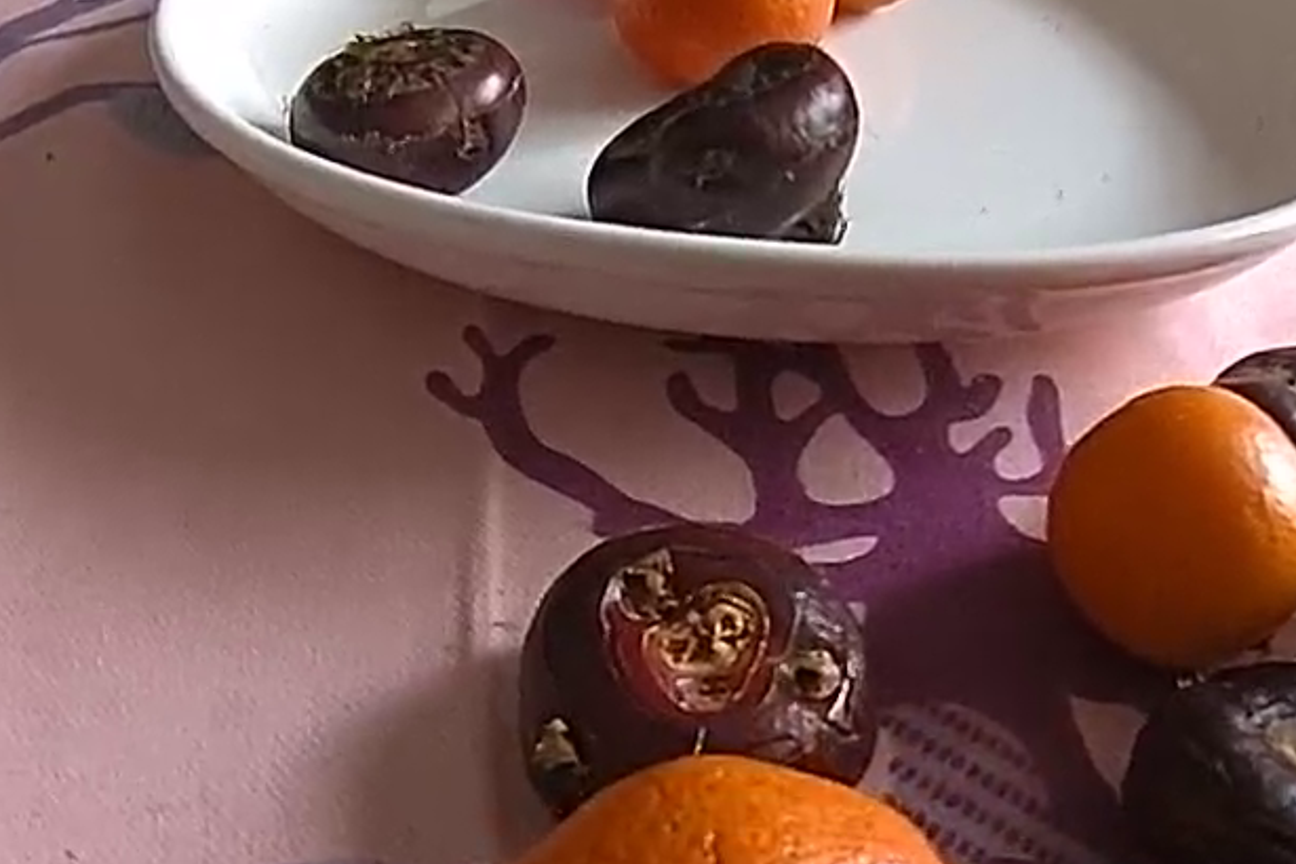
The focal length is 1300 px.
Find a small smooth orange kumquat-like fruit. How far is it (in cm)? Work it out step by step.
Pixel: (1185, 506)
Edge pixels: (1095, 426), (1277, 629)
Size in pixels = sqrt((1277 - 1095)^2 + (629 - 426)^2) = 273 px
Real size ≈ 3.4 cm
Depth = focal length * real size / size in pixels = 1300 * 3.4 / 273 = 16.2 cm
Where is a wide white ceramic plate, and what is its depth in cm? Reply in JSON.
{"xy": [1115, 97], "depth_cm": 26.7}
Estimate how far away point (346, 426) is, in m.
0.189
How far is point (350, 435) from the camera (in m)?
0.188
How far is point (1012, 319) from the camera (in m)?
0.180
